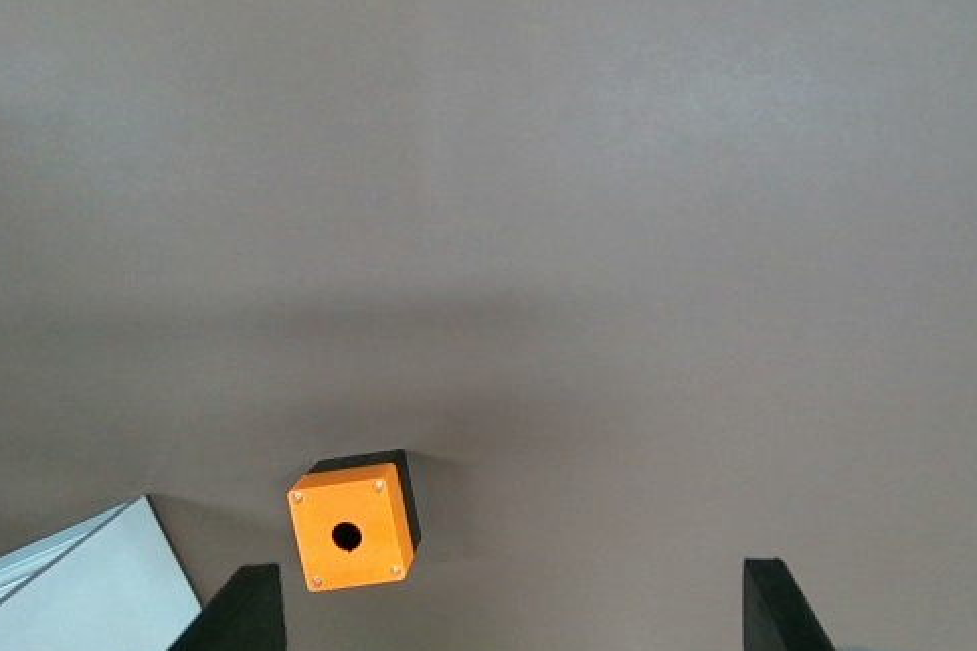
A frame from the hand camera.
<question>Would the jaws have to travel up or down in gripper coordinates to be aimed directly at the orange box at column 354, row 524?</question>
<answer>down</answer>
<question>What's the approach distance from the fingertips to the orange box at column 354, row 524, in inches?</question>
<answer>14.9</answer>
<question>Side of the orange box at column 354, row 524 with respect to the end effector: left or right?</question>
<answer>left</answer>
